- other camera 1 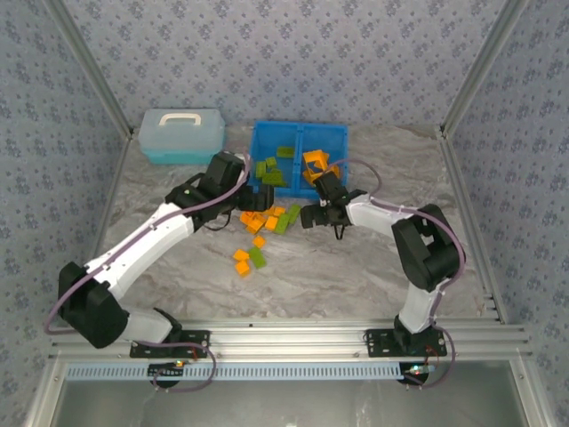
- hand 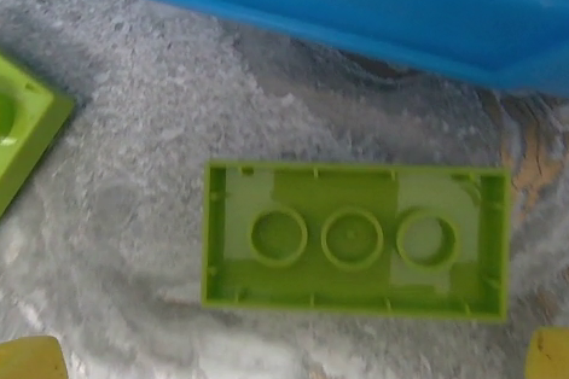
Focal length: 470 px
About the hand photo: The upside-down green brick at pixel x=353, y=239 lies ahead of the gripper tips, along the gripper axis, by 0.017 meters.
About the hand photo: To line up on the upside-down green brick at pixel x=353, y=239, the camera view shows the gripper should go up.
